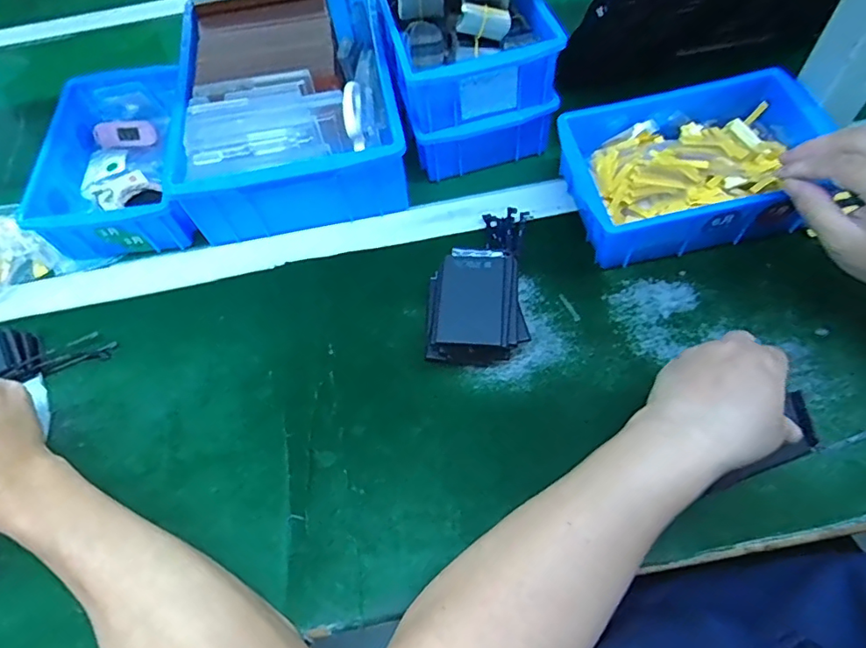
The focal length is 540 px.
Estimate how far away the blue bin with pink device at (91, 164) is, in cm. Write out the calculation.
Opposite edges: (108, 71), (108, 258)
Physical size ≈ 18.5 cm
Size in the image = 258 − 71 = 187 px
Distance = focal length × physical size / size in the image = 540 × 18.5 / 187 = 53.4 cm
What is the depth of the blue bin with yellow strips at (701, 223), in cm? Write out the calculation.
Opposite edges: (567, 186), (837, 128)
Physical size ≈ 23.8 cm
Size in the image = √((837 − 567)² + (186 − 128)²) = 276 px
Distance = focal length × physical size / size in the image = 540 × 23.8 / 276 = 46.6 cm
